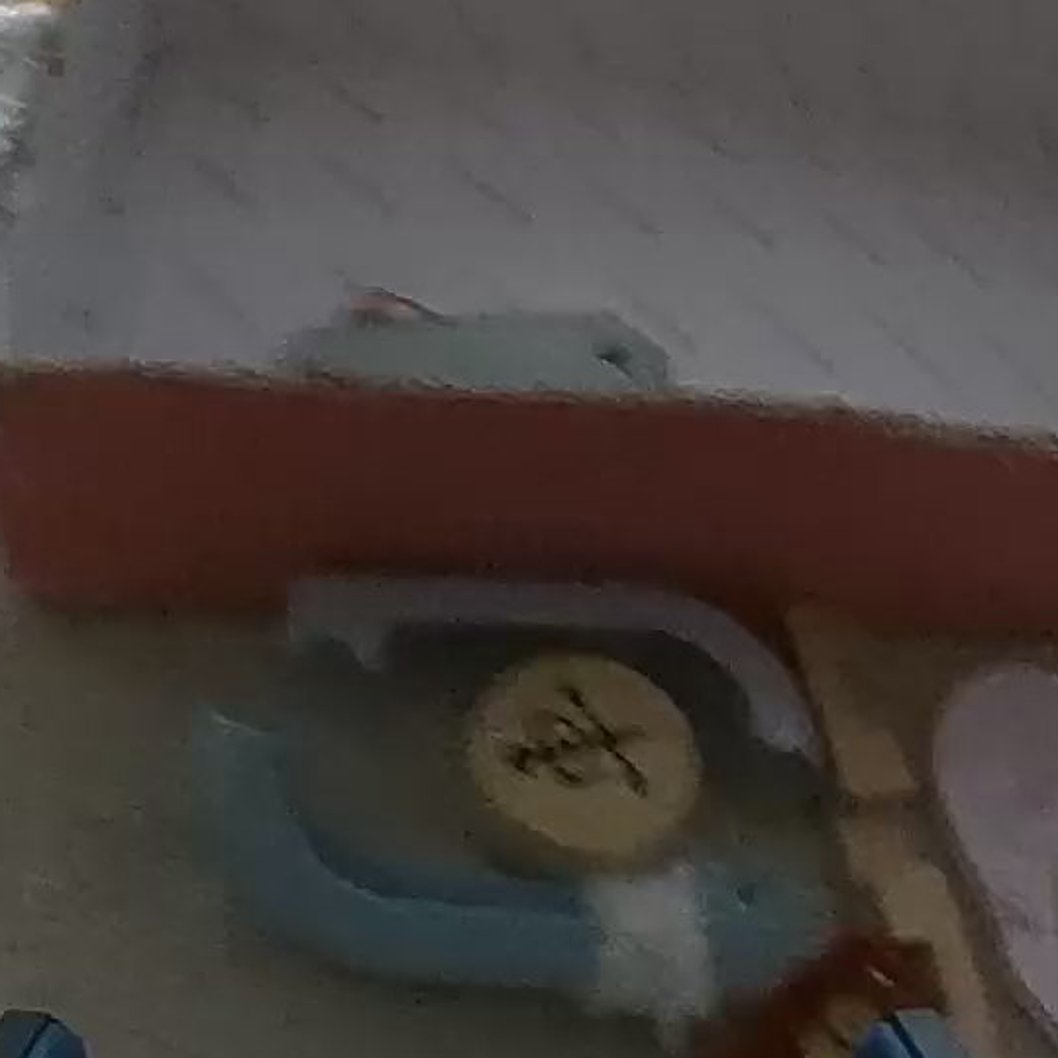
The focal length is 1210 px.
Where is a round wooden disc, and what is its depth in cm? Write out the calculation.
Pixel: (578, 754)
Edges: (468, 760), (699, 760)
Span in pixels = 699 - 468 = 231 px
Physical span: about 3.0 cm
Distance = focal length * physical span / span in pixels = 1210 * 3.0 / 231 = 15.7 cm
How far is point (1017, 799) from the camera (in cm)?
17.1
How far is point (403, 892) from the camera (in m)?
0.139
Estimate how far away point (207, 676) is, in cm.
16.7
